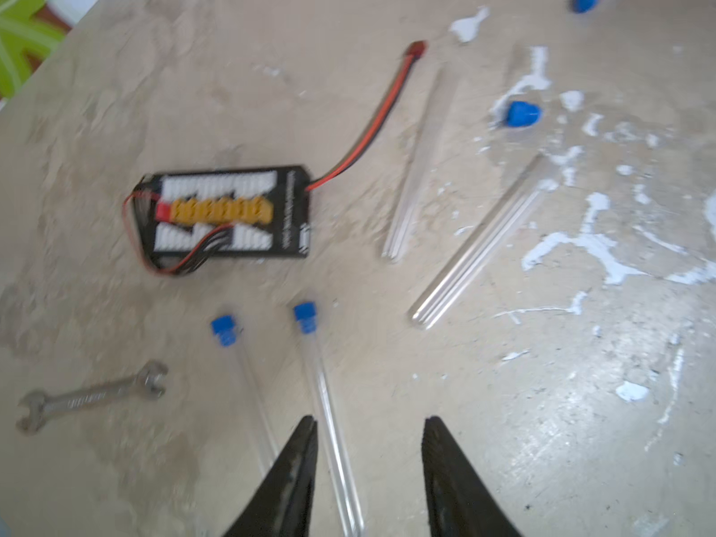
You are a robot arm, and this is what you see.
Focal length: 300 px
Out of point [413, 124] and point [100, 26], closest to the camera is point [413, 124].
Point [505, 96] and point [99, 38] differ in depth, and the closer of them is point [505, 96].
The Euclidean distance from point [371, 199] to point [183, 273] measures 16.2 centimetres.
The Euclidean distance from point [505, 96] to point [517, 131] measures 2.8 centimetres.
The camera is separated from point [371, 199] by 23.7 centimetres.
A string stretched from point [100, 26] to point [413, 124] would measure 35.0 centimetres.
